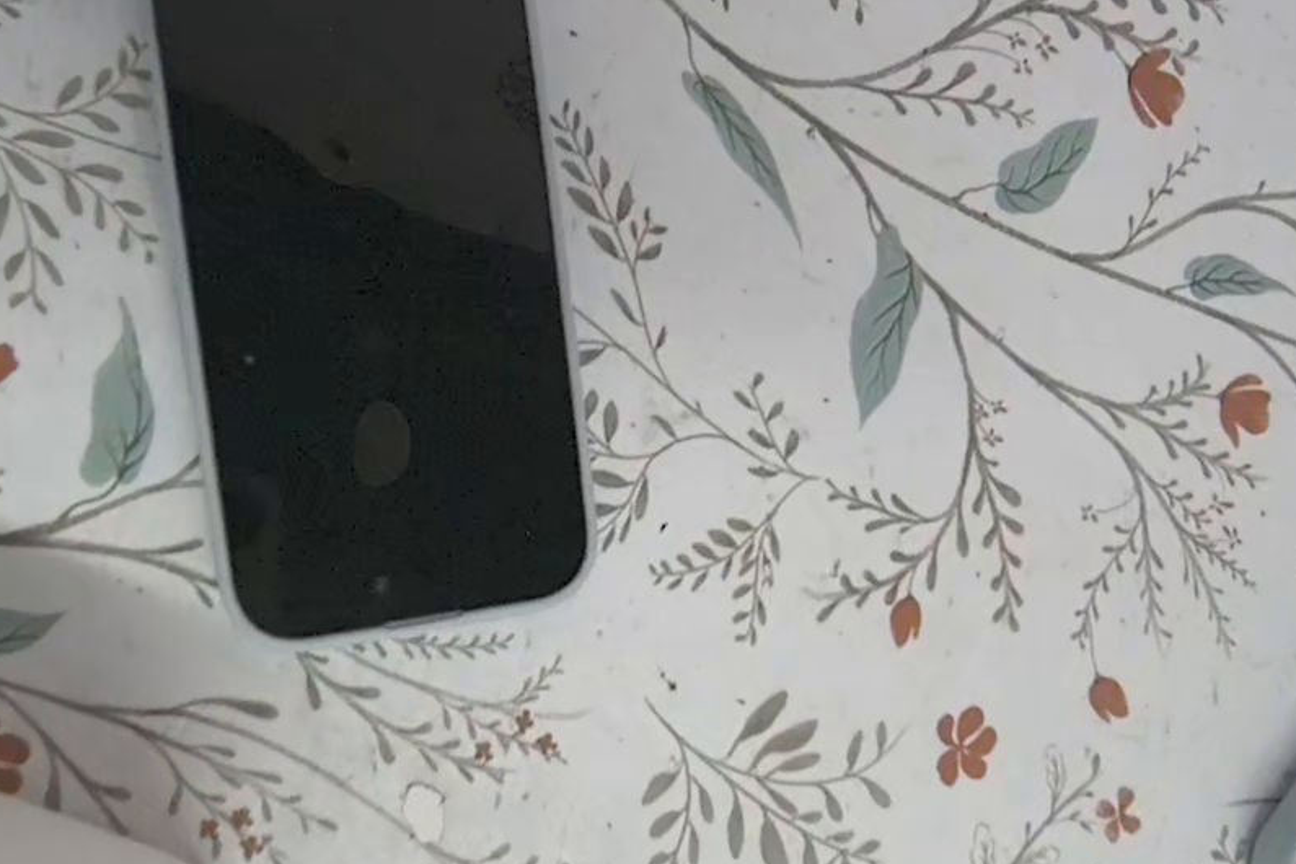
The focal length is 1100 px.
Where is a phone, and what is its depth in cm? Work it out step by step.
Location: (346, 57)
Opposite edges: (180, 223), (546, 177)
Size in the image = sqrt((546 - 180)^2 + (223 - 177)^2) = 369 px
Actual size: about 6.7 cm
Distance = focal length * actual size / size in the image = 1100 * 6.7 / 369 = 20.0 cm
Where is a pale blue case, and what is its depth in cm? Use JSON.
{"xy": [1280, 846], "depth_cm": 25.4}
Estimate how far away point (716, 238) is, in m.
0.227
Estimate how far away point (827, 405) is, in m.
0.234
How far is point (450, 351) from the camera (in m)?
0.205
